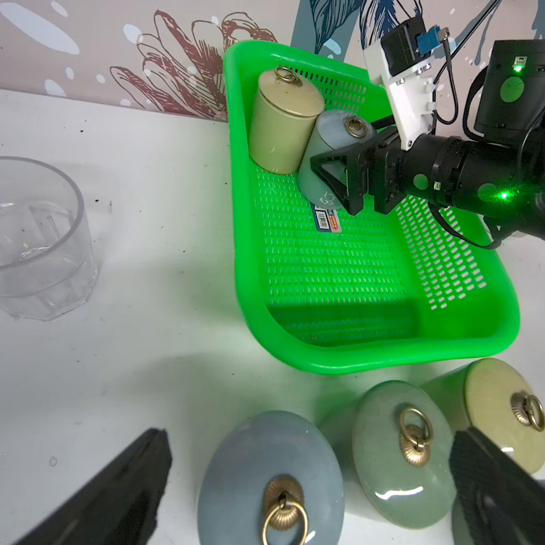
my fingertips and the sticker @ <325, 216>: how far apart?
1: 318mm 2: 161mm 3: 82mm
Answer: 1
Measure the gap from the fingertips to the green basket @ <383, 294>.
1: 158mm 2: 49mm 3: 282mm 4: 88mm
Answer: 3
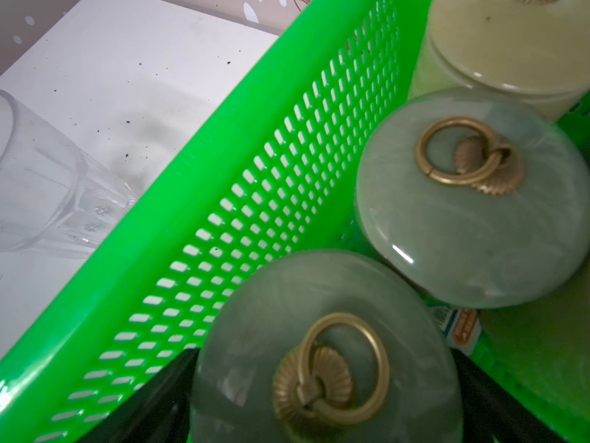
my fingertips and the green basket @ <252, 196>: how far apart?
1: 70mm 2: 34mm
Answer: 1
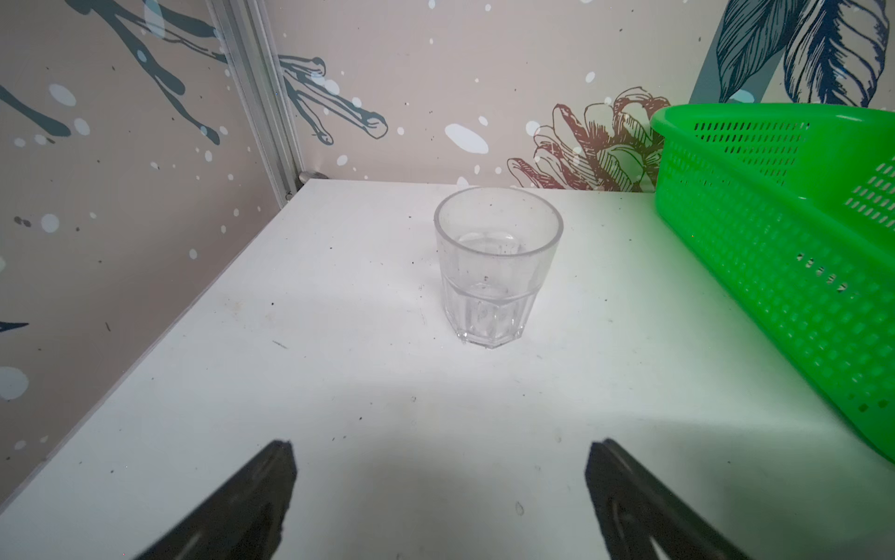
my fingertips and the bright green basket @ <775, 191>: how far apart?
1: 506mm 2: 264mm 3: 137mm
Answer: 2
